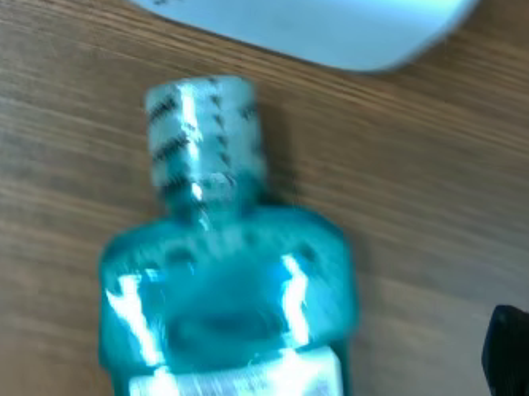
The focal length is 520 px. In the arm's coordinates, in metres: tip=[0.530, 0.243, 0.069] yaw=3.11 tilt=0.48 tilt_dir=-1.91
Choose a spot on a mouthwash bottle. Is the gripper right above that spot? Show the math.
Mouthwash bottle: at (229, 301)
Spot straight below the gripper: (213, 278)
Offset right in the picture ≈ 0.004 m
Offset up in the picture ≈ -0.006 m
Picture right, in the arm's axes = (cos(yaw), sin(yaw)) = (cos(3.11), sin(3.11)) = (-1.000, 0.032)
Picture up, in the arm's axes = (-sin(yaw), cos(yaw)) = (-0.032, -1.000)
Move = offset right × picture right + offset up × picture up = 0.004 × (-1.000, 0.032) + (-0.006) × (-0.032, -1.000) = (-0.004, 0.006) m
New position = tip + move = (0.530, 0.243) + (-0.004, 0.006) = (0.526, 0.249) m
Distance to move = √((-0.004)² + 0.006²) = 0.007 m
Lined up (within 0.02 m)? 0.007 < 0.02, so yes
